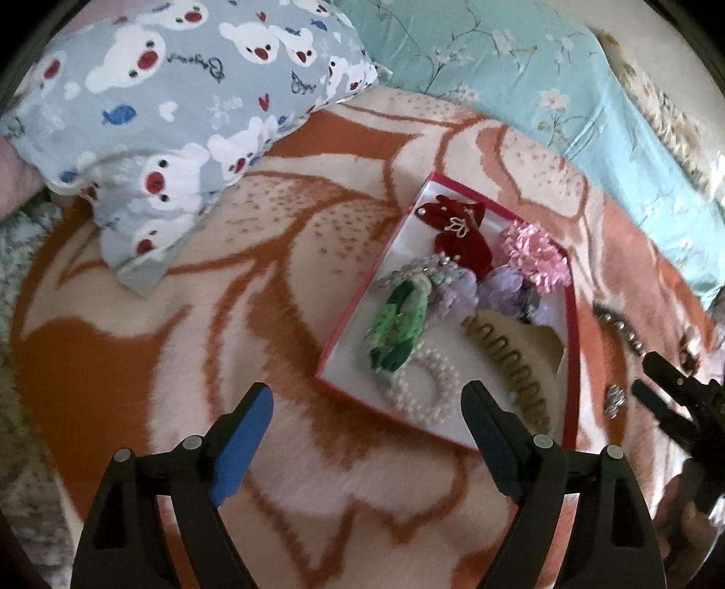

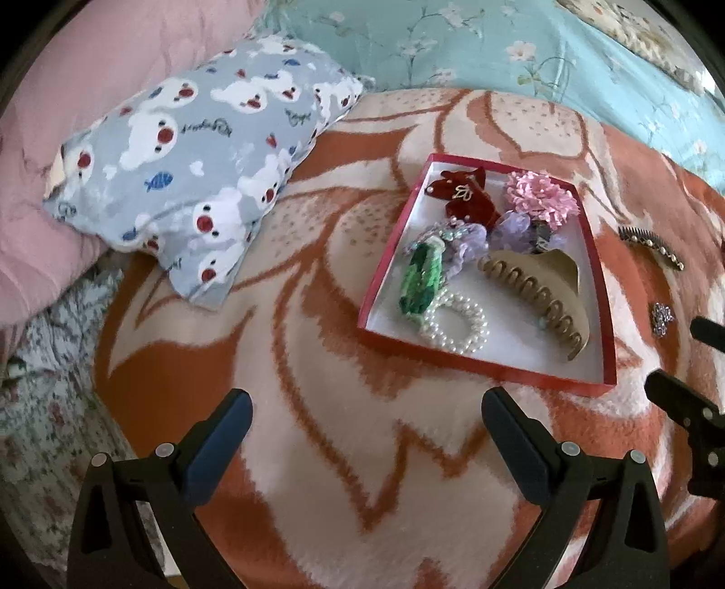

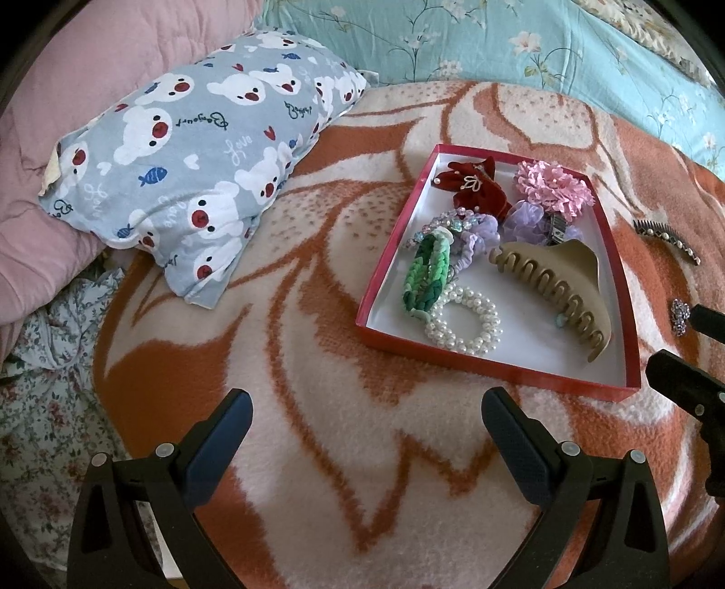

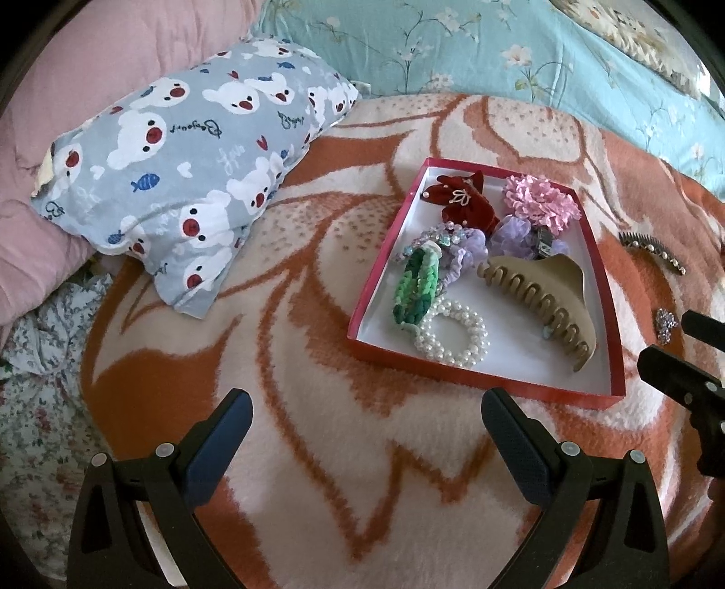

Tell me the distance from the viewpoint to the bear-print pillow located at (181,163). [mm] around 213 millimetres
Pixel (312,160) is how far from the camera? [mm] around 403 millimetres
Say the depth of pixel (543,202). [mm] around 255 millimetres
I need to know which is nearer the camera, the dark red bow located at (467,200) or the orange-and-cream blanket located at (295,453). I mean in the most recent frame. the orange-and-cream blanket
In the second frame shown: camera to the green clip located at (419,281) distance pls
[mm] around 228 millimetres
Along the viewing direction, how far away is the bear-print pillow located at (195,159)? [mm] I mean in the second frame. around 226 millimetres
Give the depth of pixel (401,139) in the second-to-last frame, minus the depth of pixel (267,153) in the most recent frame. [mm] 80 millimetres
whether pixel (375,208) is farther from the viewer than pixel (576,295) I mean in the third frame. yes
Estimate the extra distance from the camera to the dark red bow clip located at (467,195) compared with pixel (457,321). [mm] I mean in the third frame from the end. around 73 millimetres
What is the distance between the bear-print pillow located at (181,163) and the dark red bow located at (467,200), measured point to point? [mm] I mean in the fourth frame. around 310 millimetres
